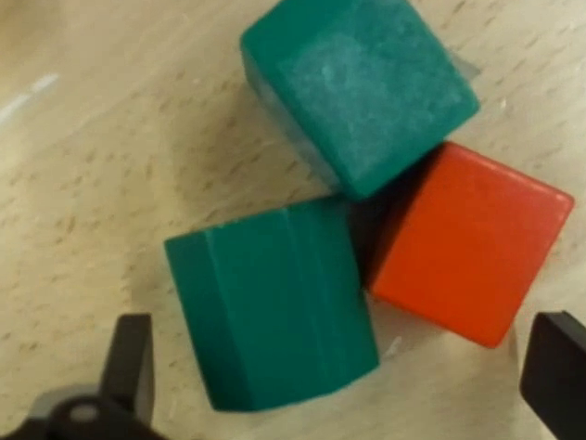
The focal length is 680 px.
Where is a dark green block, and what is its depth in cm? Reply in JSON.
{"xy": [274, 306], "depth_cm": 14.9}
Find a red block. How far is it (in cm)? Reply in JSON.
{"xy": [474, 241], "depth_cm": 14.7}
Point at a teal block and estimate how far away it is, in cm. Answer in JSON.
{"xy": [363, 79], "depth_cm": 13.3}
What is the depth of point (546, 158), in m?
0.169
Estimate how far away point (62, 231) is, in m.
0.182
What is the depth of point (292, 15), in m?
0.134
